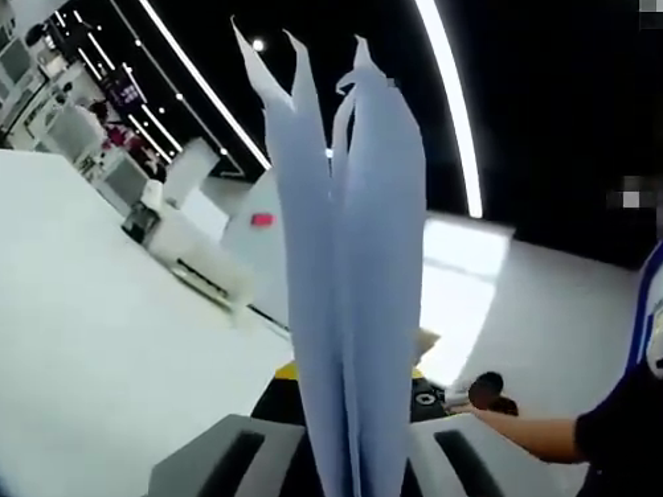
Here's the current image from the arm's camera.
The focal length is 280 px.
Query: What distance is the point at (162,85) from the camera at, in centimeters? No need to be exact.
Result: 400cm
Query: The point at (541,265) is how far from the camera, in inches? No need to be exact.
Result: 91in
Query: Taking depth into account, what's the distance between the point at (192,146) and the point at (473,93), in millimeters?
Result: 4949mm
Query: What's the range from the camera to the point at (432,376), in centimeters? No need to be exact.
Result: 227cm
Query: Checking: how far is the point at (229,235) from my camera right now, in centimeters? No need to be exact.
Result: 120cm
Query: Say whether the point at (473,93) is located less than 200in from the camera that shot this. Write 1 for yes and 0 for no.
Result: 1
